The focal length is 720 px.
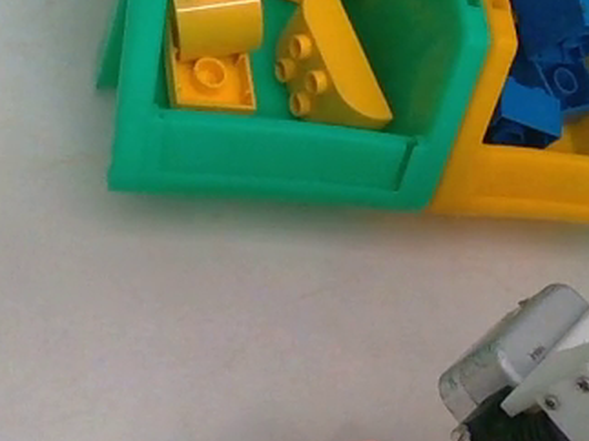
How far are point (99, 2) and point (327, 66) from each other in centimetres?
9.5

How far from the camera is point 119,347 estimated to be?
0.786ft

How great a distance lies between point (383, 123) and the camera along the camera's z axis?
0.28 m

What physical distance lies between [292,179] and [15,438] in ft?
0.41

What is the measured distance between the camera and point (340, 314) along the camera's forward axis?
279mm

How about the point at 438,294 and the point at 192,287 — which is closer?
the point at 192,287

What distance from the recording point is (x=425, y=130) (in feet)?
0.86

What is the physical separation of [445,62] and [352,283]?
90mm

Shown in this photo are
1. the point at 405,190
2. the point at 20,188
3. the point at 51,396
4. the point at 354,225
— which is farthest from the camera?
the point at 354,225

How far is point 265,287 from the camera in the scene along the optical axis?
27.1 cm

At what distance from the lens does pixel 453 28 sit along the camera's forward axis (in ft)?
0.83

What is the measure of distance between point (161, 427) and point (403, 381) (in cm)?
9.8

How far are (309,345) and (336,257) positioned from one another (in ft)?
0.13

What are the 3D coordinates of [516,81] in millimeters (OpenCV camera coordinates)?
(102, -63, 342)

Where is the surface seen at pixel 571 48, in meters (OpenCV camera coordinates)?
(0.126, -0.078, 0.340)

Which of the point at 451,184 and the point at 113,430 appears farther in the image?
the point at 451,184

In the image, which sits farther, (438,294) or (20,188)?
(438,294)

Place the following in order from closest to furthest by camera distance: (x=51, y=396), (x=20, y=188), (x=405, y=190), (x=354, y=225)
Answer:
1. (x=51, y=396)
2. (x=20, y=188)
3. (x=405, y=190)
4. (x=354, y=225)

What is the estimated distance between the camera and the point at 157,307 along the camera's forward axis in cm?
25.1

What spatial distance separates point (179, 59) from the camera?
27.5 centimetres

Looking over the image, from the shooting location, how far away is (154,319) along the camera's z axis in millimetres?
248

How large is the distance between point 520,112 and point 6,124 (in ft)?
0.67

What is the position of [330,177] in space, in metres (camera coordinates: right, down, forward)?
(0.013, -0.015, 0.258)
